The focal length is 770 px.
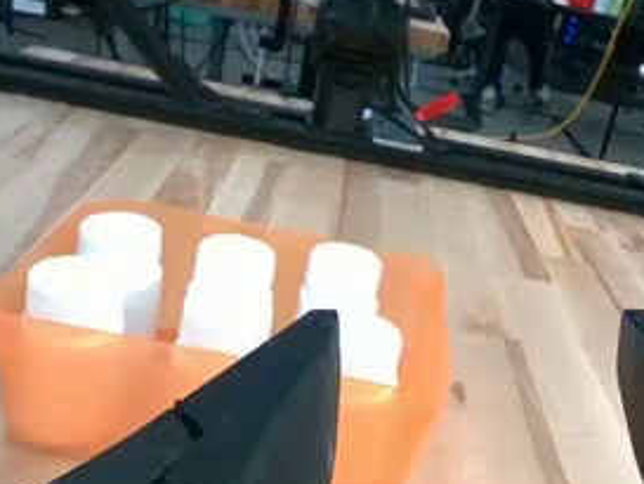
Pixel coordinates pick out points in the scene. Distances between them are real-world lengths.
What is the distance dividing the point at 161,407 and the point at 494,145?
0.591 metres

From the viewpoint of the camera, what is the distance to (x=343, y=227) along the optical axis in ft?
1.977

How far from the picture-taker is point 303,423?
8.3 cm

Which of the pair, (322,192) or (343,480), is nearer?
(343,480)

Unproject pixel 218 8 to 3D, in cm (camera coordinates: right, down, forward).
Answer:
(-20.4, -47.3, 158.3)

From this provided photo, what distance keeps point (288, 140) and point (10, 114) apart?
244mm

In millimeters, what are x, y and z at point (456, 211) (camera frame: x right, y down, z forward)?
(122, -28, 683)

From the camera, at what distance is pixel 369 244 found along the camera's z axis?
583 mm

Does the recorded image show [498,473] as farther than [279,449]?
Yes

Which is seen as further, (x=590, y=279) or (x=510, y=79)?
(x=510, y=79)

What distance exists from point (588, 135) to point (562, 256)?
10.154 ft

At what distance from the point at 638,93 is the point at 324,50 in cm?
326.0

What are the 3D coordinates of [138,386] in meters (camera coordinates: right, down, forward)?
(-0.070, 0.055, 0.310)

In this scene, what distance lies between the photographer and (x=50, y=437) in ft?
1.068

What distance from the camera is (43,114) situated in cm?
71.5

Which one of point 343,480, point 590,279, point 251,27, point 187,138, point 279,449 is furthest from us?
point 251,27

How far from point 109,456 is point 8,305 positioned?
0.909 feet

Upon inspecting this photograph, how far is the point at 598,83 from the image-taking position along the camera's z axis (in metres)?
3.391

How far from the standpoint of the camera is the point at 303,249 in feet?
1.354

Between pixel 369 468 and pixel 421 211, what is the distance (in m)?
0.376

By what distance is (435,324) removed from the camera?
1.214ft

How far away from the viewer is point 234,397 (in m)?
0.079

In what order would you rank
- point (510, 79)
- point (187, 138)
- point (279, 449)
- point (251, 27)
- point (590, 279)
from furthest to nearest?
point (510, 79)
point (251, 27)
point (187, 138)
point (590, 279)
point (279, 449)
